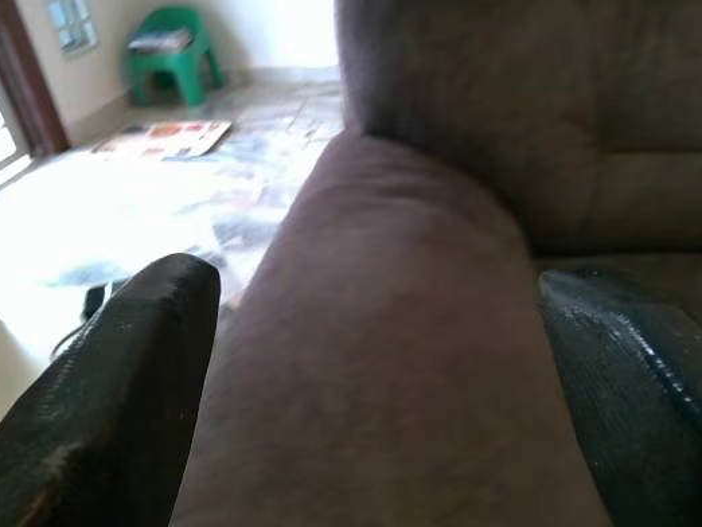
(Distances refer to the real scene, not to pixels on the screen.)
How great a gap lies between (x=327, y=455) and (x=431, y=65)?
47.5 cm

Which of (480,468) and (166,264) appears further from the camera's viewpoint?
(480,468)

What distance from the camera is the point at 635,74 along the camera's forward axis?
596 millimetres

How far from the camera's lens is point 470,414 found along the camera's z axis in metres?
0.33

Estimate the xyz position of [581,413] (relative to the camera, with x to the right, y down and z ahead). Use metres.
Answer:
(0.035, 0.023, 0.084)

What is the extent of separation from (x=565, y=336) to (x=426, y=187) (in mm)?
503

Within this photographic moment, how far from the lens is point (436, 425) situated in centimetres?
31.3

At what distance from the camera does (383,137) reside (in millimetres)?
670

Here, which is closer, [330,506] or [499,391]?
[330,506]

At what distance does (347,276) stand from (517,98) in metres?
0.33

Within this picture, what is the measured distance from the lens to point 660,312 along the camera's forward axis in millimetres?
74

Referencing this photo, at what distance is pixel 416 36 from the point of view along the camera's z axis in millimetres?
617

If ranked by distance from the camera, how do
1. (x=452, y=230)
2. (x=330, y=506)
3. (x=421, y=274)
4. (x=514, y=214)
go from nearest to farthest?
(x=330, y=506) < (x=421, y=274) < (x=452, y=230) < (x=514, y=214)

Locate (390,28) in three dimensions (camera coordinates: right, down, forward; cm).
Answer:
(4.6, -27.5, 62.5)

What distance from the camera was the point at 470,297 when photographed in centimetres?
43.1

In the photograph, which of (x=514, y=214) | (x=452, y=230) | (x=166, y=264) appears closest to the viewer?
(x=166, y=264)

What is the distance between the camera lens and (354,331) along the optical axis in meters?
0.37

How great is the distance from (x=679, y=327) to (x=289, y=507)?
0.24 m

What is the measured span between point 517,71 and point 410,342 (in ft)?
1.27

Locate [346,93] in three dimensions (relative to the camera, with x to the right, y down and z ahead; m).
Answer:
(-0.007, -0.220, 0.692)

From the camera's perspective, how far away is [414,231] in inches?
19.34

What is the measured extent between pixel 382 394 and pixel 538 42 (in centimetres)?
46.7

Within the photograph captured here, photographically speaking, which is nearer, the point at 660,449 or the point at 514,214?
the point at 660,449
